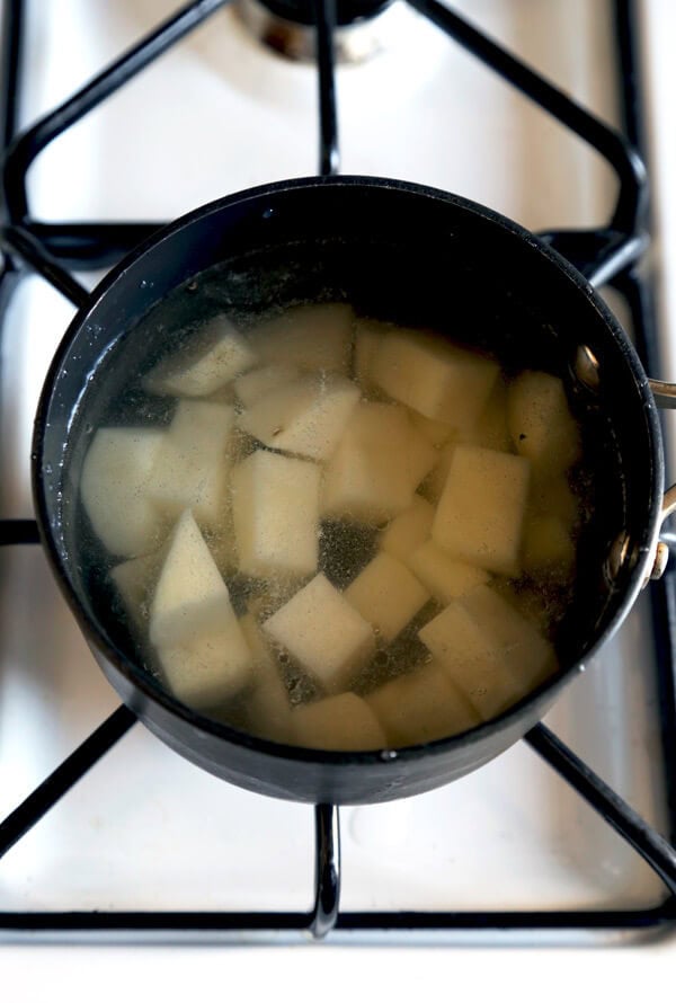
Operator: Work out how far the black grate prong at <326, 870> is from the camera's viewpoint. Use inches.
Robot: 19.2 inches
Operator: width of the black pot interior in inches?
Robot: 6.9 inches
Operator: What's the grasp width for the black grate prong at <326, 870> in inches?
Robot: 0.3 inches
